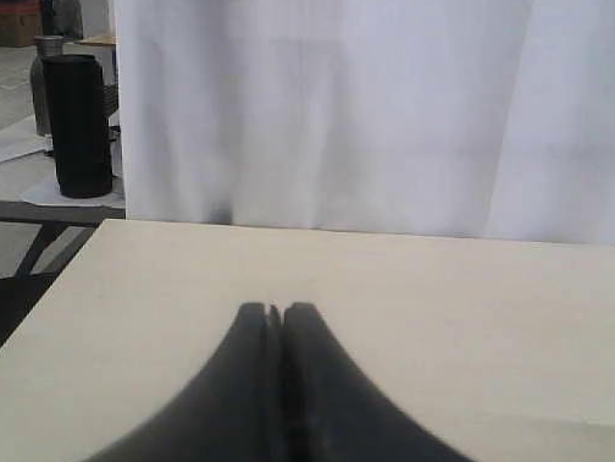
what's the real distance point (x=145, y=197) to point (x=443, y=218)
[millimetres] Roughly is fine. 337
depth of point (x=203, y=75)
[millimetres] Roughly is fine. 607
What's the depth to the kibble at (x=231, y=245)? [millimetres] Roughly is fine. not in the image
